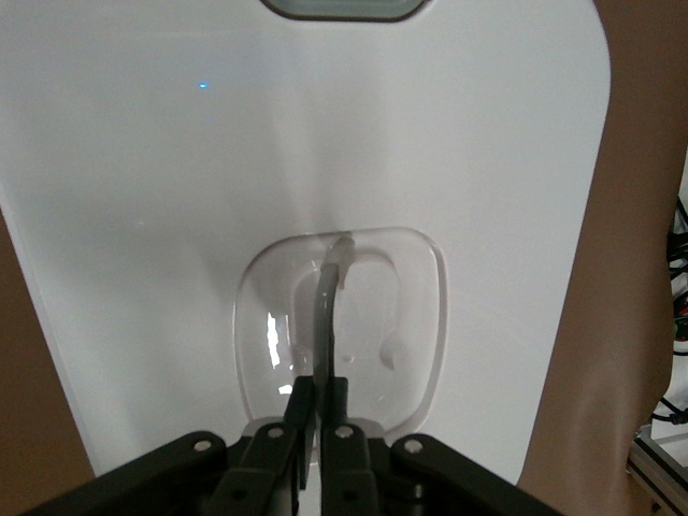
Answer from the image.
camera range to point [67, 386] - 173 mm.
depth at point [579, 267] - 456 mm.
depth at point [481, 194] - 185 mm.
larger camera distance point [155, 111] or point [589, 275] - Point [589, 275].
proximity winner point [214, 266] vs point [617, 432] - Point [214, 266].
